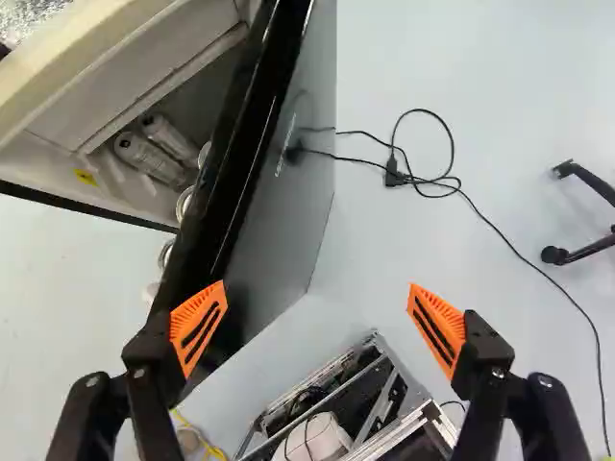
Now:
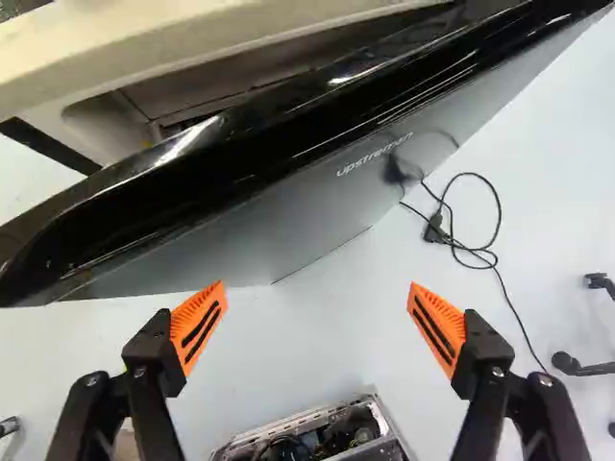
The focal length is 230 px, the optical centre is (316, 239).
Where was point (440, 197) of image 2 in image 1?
[390, 142]
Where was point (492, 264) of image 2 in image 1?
[456, 187]
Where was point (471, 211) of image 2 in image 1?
[423, 146]
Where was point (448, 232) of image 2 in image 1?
[406, 172]
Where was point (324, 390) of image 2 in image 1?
[335, 345]
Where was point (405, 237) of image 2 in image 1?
[371, 191]
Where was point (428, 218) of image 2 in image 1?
[384, 166]
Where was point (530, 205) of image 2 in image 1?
[479, 120]
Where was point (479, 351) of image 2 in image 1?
on the gripper
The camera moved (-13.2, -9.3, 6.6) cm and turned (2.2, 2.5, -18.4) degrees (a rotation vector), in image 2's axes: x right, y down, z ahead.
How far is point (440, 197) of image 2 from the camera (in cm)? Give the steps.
Same point in image 1: (390, 142)
Lens distortion: small
With the camera's turn undone = (390, 142) rotated by (-2.2, -2.5, 18.4) degrees = (403, 179)
Disparity in x = 403 - 440 = -37 px
Pixels from centre = 403 - 316 = 87 px
Depth = (focal length * move right - pixels from centre * move ahead) / disparity = (230 * (-13.2) - 87 * 6.6) / (-37) = (-3036 - 574.2) / (-37) = -3610.2 / (-37) = 97.6 cm
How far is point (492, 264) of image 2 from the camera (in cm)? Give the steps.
Same point in image 1: (456, 187)
Lens distortion: small
With the camera's turn undone = (456, 187) rotated by (-2.2, -2.5, 18.4) degrees = (450, 241)
Disparity in x = 450 - 492 = -42 px
Pixels from centre = 450 - 316 = 134 px
Depth = (focal length * move right - pixels from centre * move ahead) / disparity = (230 * (-13.2) - 134 * 6.6) / (-42) = (-3036 - 884.4) / (-42) = -3920.4 / (-42) = 93.3 cm
